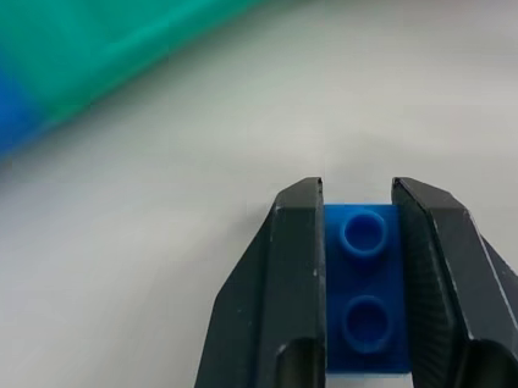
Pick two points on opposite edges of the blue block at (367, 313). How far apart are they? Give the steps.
True span ≈ 2.9 cm
Edge pixels: (365, 204), (369, 374)
Apparent span = √((369 − 365)² + (374 − 204)²) = 170 px
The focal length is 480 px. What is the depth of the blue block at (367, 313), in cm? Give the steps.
Depth = focal length × true span ÷ apparent span = 480 × 2.9 ÷ 170 = 8.2 cm
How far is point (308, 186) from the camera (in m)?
0.09
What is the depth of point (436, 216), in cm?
7.5
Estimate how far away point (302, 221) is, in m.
0.08
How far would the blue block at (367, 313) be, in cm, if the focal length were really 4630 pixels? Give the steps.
Depth = focal length × true span ÷ apparent span = 4630 × 2.9 ÷ 170 = 79.0 cm
